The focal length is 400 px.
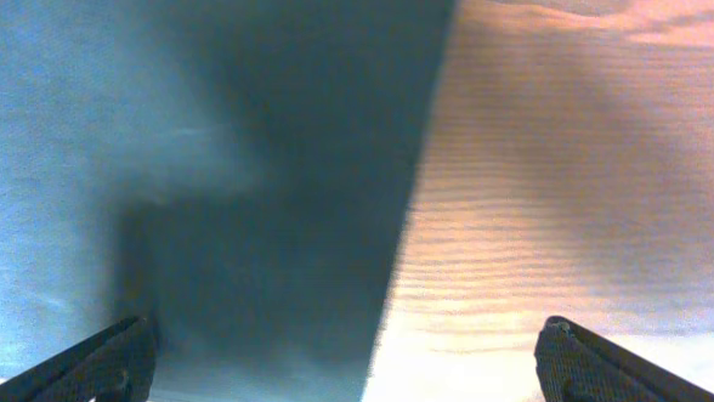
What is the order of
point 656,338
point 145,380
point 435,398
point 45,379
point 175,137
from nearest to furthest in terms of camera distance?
point 45,379 < point 145,380 < point 175,137 < point 435,398 < point 656,338

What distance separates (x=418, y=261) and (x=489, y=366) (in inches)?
2.64

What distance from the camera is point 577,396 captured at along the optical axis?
0.274ft

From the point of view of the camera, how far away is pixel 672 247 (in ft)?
0.741

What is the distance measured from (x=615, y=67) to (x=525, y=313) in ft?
0.478

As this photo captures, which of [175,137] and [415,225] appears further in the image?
[415,225]

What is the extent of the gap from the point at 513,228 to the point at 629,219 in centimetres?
7.0

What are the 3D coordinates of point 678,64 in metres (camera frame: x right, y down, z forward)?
(0.183, -0.078, 0.230)

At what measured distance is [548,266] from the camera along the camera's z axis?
0.697 ft

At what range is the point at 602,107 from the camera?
0.727ft

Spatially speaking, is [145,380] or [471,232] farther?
[471,232]

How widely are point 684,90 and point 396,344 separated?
8.58 inches

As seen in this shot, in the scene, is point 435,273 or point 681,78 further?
point 681,78

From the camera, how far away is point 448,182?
0.672 feet

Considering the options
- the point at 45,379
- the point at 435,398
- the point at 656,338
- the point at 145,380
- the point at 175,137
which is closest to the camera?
the point at 45,379

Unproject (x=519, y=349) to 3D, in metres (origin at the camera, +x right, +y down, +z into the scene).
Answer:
(0.085, 0.078, 0.208)

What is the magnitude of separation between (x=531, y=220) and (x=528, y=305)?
4.5 centimetres

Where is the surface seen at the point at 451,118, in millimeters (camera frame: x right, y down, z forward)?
(49, -43, 206)

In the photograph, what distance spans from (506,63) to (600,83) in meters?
0.056

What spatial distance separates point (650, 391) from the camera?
0.208 ft

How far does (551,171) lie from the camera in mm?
215

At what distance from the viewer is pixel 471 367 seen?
0.667 ft

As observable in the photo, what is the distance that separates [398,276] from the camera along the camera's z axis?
0.198 m
